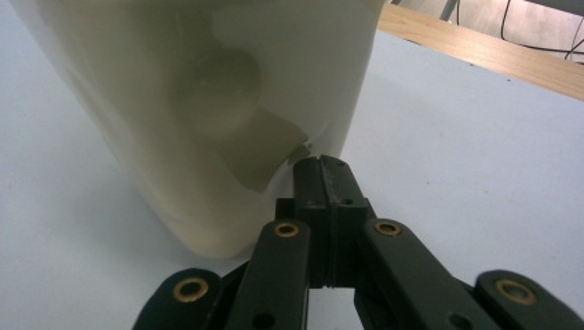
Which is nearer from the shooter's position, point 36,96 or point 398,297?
point 398,297

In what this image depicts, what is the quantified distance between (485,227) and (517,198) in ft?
0.094

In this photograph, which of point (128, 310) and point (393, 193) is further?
point (393, 193)

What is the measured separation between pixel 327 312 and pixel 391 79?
0.158 meters

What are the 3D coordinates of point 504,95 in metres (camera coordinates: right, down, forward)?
(0.145, -0.047, 0.202)

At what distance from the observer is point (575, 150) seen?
17.4cm

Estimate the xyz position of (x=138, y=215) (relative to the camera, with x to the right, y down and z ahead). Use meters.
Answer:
(-0.069, 0.023, 0.134)

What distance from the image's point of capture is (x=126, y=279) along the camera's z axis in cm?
11.8

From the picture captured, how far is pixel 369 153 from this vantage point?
0.538 feet

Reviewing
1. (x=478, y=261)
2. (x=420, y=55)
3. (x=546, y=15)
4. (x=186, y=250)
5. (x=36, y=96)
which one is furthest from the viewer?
(x=546, y=15)

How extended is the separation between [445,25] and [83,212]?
1.114 ft

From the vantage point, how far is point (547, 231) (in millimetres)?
141

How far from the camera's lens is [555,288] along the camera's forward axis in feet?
0.412

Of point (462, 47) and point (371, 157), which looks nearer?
point (371, 157)

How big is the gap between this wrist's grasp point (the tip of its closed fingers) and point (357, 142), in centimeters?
6.6

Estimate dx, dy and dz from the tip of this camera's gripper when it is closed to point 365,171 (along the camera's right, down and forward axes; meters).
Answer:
(0.030, -0.003, 0.044)

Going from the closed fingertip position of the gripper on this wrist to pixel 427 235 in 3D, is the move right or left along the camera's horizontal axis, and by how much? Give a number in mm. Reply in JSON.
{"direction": "right", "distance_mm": 53}

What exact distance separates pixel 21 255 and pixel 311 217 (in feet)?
0.410

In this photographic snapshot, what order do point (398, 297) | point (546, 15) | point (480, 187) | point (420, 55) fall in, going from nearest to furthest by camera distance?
point (398, 297)
point (480, 187)
point (420, 55)
point (546, 15)

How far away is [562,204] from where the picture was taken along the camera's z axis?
15.1 centimetres

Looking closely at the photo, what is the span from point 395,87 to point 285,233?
0.164 metres

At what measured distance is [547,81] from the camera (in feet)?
0.818

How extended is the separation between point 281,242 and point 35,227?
4.95 inches

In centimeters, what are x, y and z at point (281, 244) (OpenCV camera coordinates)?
(-0.2, 1.7, 6.5)

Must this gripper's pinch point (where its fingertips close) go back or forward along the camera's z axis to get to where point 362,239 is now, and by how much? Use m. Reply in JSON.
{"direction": "back", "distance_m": 0.042}

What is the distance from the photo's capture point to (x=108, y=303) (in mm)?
112

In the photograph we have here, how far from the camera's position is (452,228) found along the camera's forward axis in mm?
139
